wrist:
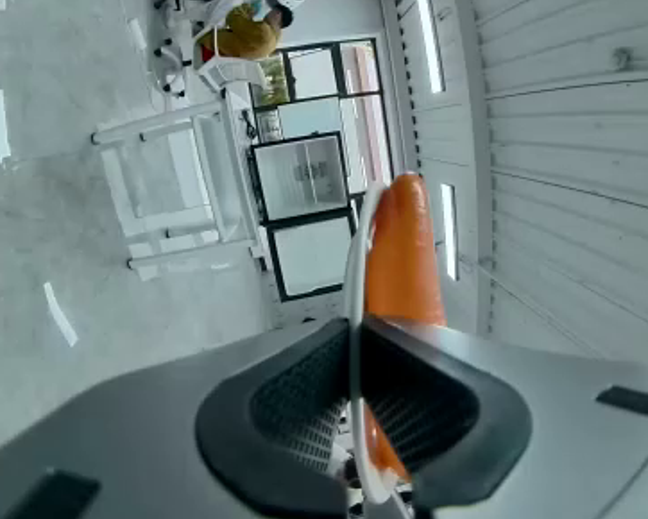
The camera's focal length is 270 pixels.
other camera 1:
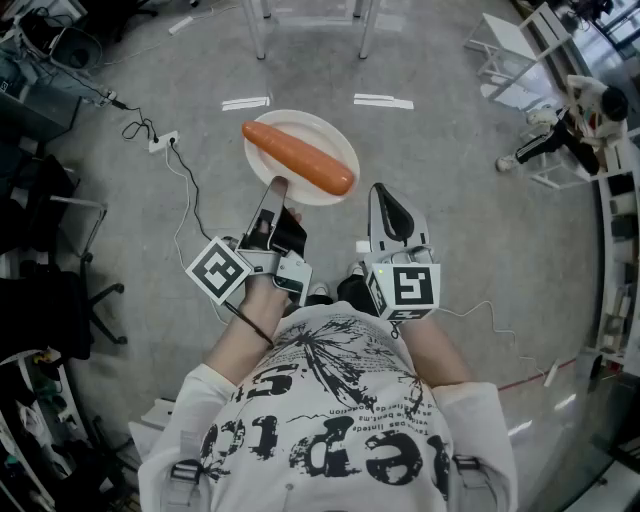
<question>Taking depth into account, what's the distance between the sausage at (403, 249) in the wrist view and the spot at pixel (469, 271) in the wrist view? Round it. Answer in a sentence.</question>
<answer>The distance from the sausage at (403, 249) in the wrist view to the spot at pixel (469, 271) in the wrist view is 3.4 meters.</answer>
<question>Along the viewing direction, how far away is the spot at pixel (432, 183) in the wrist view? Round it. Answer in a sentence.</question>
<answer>From where the picture was taken, the spot at pixel (432, 183) in the wrist view is about 3.7 meters away.</answer>
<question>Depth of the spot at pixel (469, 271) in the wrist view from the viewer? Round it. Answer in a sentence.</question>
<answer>From the lens, the spot at pixel (469, 271) in the wrist view is about 3.0 meters away.</answer>
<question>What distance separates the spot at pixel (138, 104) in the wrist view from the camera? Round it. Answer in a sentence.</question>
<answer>The scene depth at the spot at pixel (138, 104) in the wrist view is 1.5 meters.</answer>
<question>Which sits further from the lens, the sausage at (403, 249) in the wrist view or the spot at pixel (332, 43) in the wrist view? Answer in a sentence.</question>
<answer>In terms of distance to the camera, between the spot at pixel (332, 43) in the wrist view and the sausage at (403, 249) in the wrist view the larger belongs to the spot at pixel (332, 43) in the wrist view.</answer>
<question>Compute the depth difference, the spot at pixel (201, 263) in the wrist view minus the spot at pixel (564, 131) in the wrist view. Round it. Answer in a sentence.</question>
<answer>Along the optical axis, the spot at pixel (201, 263) in the wrist view is offset behind the spot at pixel (564, 131) in the wrist view by 1.0 meters.</answer>
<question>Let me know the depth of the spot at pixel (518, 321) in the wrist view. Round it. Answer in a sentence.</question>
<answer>Seen from the camera, the spot at pixel (518, 321) in the wrist view lies at a depth of 2.5 meters.</answer>
